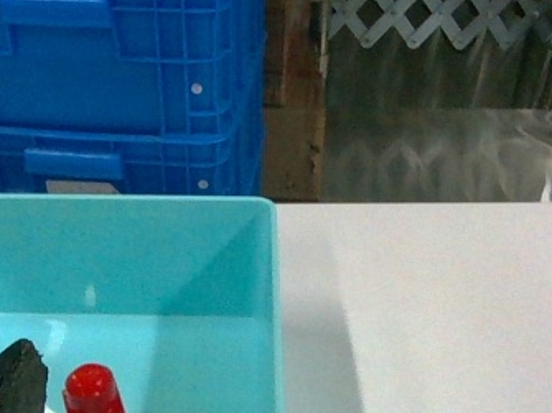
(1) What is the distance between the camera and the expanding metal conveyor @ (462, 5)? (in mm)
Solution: ~1526 millimeters
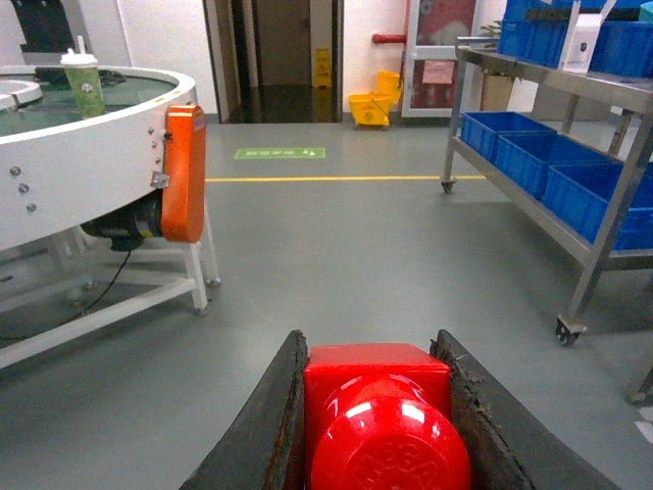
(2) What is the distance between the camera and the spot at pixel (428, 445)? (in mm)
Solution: ~65 millimeters
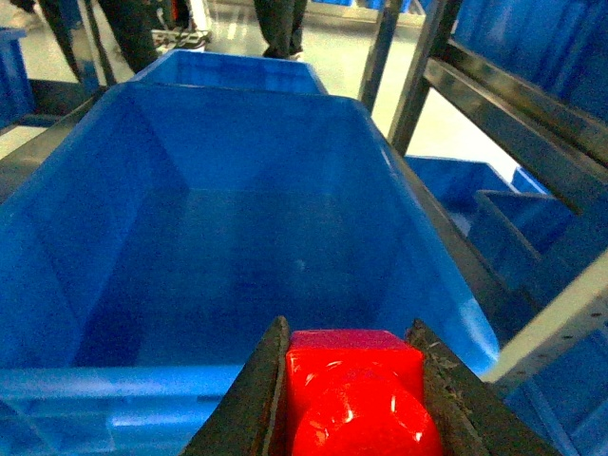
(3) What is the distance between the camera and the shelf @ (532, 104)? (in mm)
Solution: ~604 millimeters
